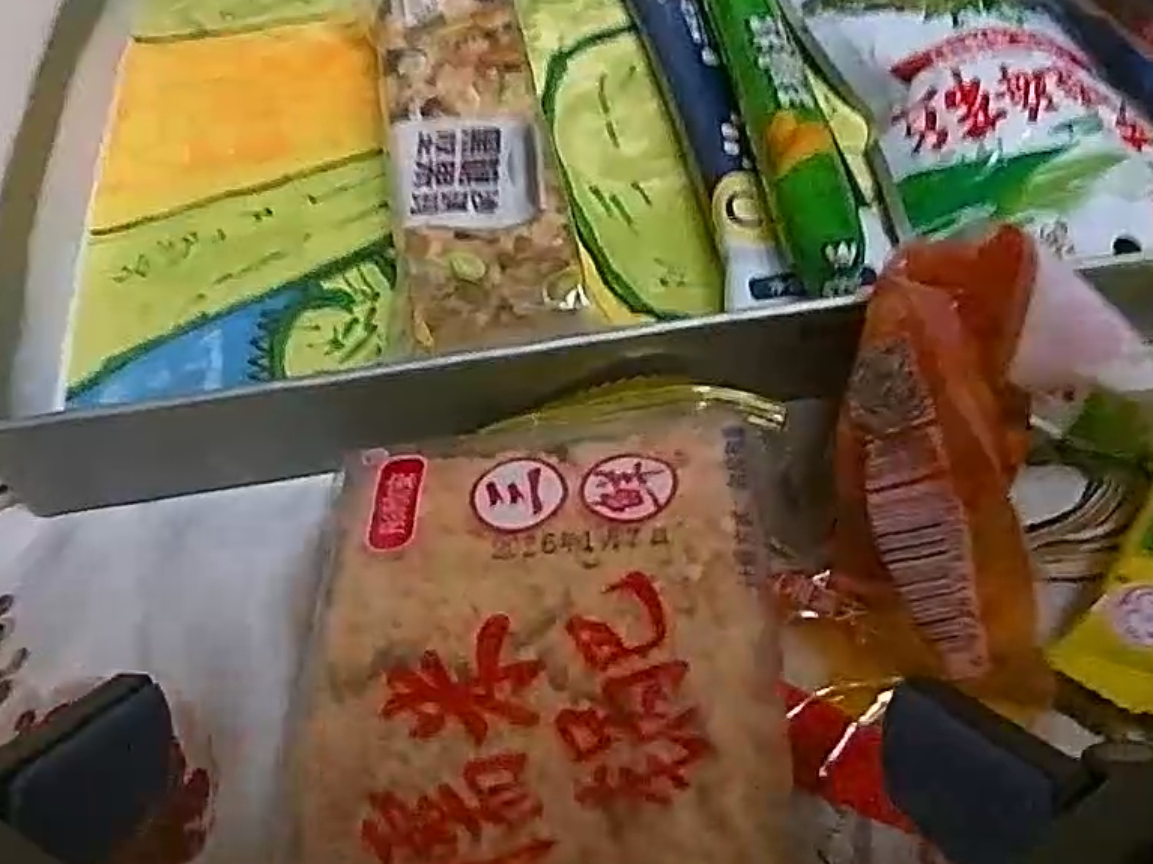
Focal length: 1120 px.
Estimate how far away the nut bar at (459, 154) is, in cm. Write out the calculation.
Physical span ≈ 3.4 cm
Opposite edges: (392, 168), (545, 138)
Span in pixels = √((545 - 392)² + (168 - 138)²) = 156 px
Depth = focal length × physical span / span in pixels = 1120 × 3.4 / 156 = 24.4 cm
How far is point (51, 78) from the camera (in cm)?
28.1
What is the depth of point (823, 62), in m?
0.285
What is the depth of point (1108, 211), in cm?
22.5
